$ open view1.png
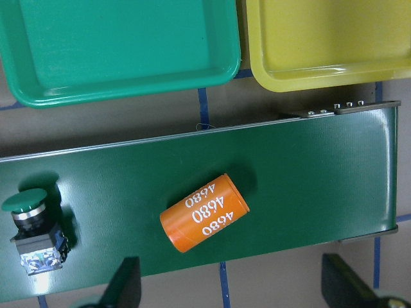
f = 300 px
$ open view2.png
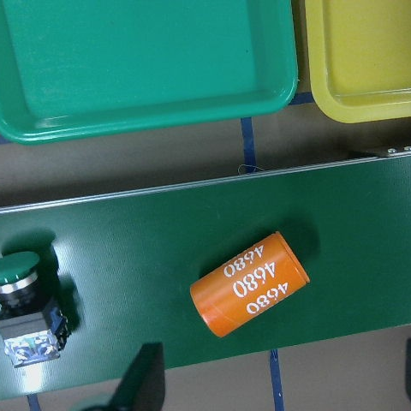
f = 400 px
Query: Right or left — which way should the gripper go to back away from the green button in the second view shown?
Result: right
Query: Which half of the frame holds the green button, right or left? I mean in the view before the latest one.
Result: left
